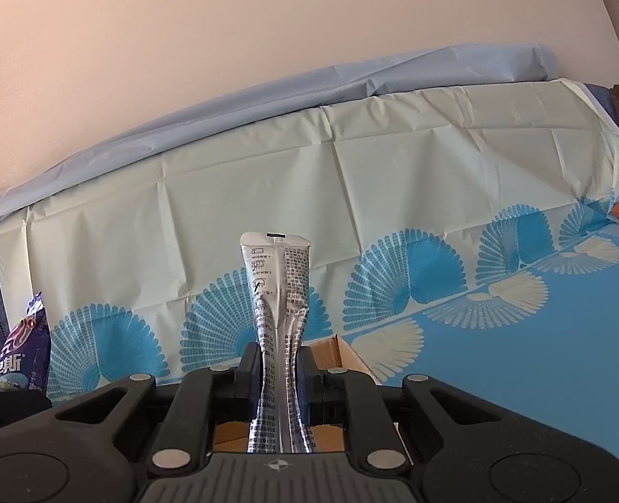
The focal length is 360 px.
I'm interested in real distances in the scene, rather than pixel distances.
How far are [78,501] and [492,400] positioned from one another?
0.483 m

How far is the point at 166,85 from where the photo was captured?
2.391 ft

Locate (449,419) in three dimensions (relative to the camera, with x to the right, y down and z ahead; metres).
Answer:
(0.030, 0.035, 0.067)

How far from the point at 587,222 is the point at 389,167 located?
1.987 ft

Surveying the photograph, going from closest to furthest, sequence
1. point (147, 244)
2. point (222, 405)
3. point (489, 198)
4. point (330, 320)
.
point (222, 405) < point (147, 244) < point (330, 320) < point (489, 198)

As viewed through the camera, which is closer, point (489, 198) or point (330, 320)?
point (330, 320)

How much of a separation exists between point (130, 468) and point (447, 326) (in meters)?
0.628

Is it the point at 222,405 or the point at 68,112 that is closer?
the point at 222,405

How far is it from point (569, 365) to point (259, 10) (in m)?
0.958

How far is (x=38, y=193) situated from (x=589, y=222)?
4.305 feet

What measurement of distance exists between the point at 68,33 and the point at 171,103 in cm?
37.7

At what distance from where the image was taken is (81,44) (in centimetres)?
66.5

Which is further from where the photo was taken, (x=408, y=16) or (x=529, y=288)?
(x=408, y=16)

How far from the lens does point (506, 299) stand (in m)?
0.626

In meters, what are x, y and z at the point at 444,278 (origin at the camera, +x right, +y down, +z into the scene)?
(0.273, 0.051, 0.701)

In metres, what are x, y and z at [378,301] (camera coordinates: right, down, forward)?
(0.131, 0.093, 0.678)

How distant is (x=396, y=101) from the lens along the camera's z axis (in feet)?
2.338

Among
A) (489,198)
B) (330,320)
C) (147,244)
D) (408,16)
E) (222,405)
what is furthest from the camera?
(408,16)

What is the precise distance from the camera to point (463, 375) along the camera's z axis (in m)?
0.472

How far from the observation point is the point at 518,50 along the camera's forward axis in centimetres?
79.9

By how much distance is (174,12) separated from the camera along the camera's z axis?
70.9 cm

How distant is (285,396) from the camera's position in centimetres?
10.8

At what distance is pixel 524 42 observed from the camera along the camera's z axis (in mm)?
822
